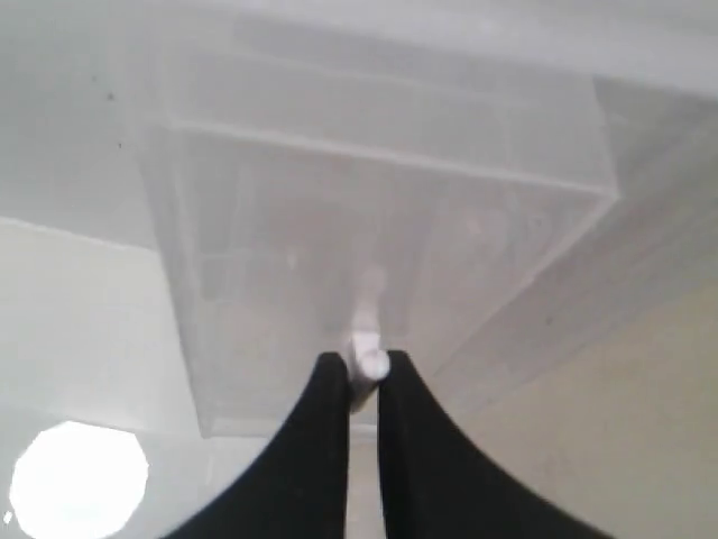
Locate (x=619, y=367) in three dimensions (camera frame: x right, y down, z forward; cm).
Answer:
(12.8, 5.9, 27.3)

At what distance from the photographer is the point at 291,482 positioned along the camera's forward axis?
2.72 inches

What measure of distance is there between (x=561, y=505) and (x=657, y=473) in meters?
0.068

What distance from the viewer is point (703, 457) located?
0.210 meters

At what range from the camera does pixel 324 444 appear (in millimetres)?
80

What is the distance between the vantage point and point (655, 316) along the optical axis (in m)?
0.260

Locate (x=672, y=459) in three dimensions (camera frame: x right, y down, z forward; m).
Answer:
(0.127, 0.085, 0.224)

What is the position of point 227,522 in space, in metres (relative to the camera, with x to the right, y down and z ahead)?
(-0.014, 0.029, 0.059)

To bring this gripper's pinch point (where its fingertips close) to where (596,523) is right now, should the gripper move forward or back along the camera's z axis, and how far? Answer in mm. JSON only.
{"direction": "forward", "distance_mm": 134}

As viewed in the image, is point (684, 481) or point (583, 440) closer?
point (684, 481)

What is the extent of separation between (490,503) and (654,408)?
0.213 meters

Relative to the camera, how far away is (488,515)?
64 mm

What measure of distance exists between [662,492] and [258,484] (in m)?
0.216

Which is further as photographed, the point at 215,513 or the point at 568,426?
the point at 568,426

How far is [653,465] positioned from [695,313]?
0.216 feet

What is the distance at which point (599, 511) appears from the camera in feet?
0.834

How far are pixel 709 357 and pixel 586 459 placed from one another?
84 mm

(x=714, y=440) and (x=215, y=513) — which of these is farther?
(x=714, y=440)

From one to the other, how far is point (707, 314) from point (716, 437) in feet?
0.163

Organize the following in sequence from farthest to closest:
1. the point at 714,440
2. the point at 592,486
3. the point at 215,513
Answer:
the point at 592,486 → the point at 714,440 → the point at 215,513

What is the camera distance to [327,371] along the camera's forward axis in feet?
0.344

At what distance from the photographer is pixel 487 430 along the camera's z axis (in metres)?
0.383

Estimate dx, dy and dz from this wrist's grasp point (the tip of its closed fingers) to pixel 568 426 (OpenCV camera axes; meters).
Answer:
(0.113, 0.063, 0.177)

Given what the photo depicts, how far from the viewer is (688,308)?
24.2cm

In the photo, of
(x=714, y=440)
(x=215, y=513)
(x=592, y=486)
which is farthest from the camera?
(x=592, y=486)

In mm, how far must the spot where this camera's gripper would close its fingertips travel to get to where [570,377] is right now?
227
